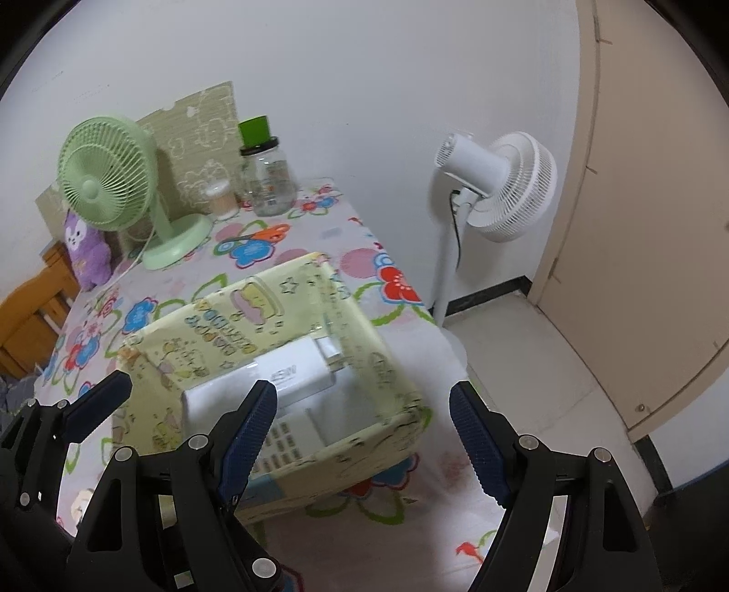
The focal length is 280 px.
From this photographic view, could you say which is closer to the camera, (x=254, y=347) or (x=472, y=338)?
(x=254, y=347)

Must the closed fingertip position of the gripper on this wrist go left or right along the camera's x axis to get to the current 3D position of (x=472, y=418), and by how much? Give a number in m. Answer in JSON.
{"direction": "right", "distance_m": 0.038}

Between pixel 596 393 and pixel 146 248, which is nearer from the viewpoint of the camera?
pixel 146 248

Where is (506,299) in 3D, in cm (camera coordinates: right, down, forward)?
(70.7, -6.1, 124.5)

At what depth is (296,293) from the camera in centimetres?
22.9

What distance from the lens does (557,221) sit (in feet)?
2.89

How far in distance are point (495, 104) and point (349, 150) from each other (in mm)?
444

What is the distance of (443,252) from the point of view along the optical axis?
895 mm

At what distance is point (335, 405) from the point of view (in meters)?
0.23

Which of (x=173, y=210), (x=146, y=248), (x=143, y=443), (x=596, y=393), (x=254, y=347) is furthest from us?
(x=596, y=393)

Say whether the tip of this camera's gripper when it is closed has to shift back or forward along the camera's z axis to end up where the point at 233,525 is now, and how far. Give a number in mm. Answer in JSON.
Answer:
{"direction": "back", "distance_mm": 72}

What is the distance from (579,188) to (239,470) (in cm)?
115.6

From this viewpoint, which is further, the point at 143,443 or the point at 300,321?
the point at 300,321

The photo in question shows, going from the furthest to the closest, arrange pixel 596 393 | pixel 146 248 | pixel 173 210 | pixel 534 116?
pixel 596 393 → pixel 534 116 → pixel 173 210 → pixel 146 248

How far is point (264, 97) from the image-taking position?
42.1cm

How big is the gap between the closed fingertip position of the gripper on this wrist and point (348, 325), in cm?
6.3

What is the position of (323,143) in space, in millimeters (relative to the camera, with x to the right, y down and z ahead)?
(-87, -376, 540)

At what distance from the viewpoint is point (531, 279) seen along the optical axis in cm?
118.3

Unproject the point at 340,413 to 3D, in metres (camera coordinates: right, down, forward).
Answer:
(-0.018, 0.083, 0.219)

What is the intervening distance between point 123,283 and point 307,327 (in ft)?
1.54

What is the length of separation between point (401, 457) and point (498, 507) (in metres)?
0.09

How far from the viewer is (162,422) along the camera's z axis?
17.9 centimetres

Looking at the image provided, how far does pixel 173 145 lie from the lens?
0.41 metres

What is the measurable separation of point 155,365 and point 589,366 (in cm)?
140.3

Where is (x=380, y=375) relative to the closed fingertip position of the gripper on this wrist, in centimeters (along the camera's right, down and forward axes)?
(0.9, 0.0, 2.8)

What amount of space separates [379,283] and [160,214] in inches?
17.38

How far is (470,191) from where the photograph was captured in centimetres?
56.6
